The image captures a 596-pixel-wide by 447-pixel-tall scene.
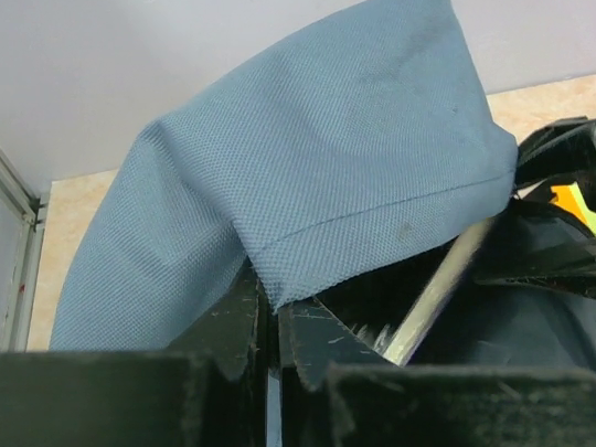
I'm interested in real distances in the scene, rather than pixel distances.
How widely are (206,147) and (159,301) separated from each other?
46 millimetres

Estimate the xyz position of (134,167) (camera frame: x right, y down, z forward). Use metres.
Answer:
(-0.052, -0.018, 0.148)

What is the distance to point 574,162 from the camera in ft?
0.779

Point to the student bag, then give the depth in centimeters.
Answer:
(327, 153), 14.1 centimeters

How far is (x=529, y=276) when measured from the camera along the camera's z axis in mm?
286

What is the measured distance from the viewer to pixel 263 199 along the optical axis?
12.6 centimetres

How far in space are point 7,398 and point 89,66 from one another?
24.35 inches

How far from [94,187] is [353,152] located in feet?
2.015

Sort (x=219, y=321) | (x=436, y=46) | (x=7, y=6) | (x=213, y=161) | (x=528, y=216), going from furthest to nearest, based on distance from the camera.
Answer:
(x=7, y=6)
(x=528, y=216)
(x=436, y=46)
(x=213, y=161)
(x=219, y=321)

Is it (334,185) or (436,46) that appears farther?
(436,46)

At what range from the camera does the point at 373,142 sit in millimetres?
152

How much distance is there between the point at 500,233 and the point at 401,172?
217 millimetres

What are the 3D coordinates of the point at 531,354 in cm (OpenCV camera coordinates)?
(14.8, 8.4, 31.3)

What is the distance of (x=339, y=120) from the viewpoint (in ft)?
0.489

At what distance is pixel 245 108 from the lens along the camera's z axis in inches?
5.57

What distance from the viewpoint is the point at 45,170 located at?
2.190 feet

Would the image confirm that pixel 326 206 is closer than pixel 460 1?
Yes

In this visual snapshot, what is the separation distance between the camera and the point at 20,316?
59.4 centimetres
